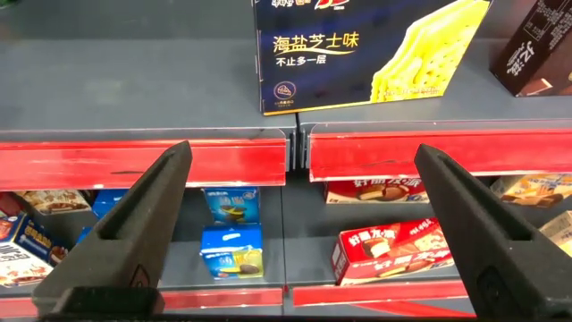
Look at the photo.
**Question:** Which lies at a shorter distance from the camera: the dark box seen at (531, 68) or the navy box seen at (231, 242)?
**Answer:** The closer one is the dark box.

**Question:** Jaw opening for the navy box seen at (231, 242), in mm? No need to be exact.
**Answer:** 95 mm or so.

